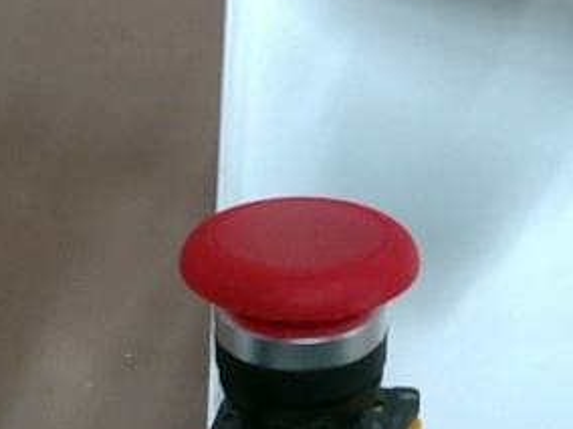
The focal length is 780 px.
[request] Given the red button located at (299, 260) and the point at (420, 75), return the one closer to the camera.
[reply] red button located at (299, 260)
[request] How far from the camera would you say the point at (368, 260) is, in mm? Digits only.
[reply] 128
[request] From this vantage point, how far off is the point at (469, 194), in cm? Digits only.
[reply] 23.3
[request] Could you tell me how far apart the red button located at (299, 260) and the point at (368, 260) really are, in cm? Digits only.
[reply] 1.1
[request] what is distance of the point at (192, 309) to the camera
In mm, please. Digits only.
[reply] 377
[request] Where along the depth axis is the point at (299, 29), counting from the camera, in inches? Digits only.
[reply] 8.5
